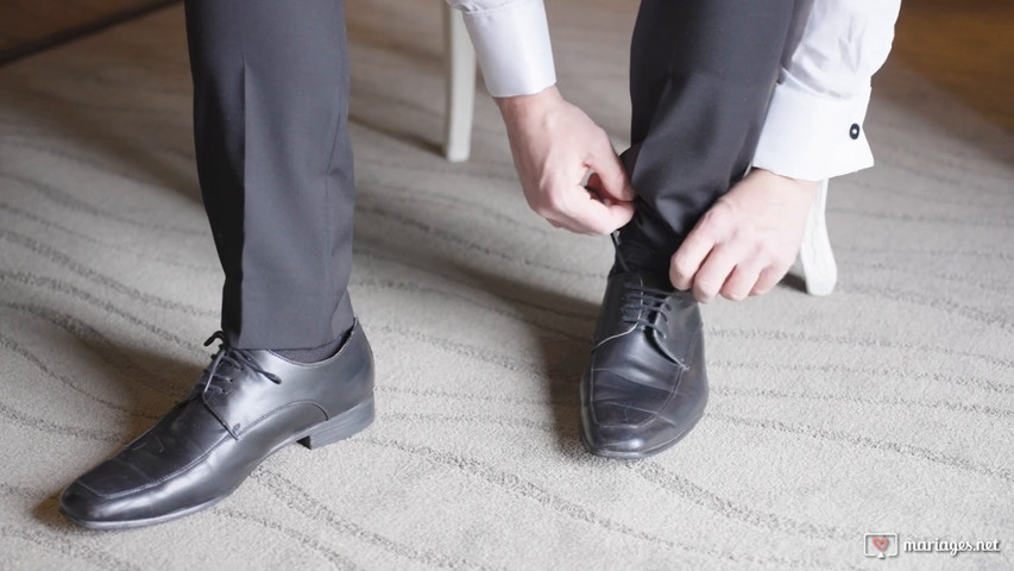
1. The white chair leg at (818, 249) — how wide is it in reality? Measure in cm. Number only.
3
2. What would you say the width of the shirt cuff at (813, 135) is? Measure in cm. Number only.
8
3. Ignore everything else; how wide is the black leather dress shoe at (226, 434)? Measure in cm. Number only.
11
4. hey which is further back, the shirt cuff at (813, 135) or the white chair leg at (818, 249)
white chair leg
